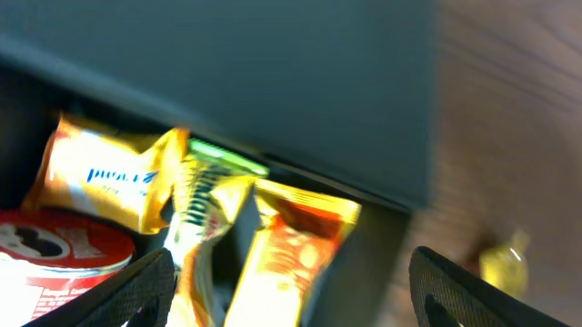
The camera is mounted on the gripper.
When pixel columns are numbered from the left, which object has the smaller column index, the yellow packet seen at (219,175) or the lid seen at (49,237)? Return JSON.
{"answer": "the lid"}
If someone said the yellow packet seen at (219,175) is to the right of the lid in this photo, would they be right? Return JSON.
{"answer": "yes"}
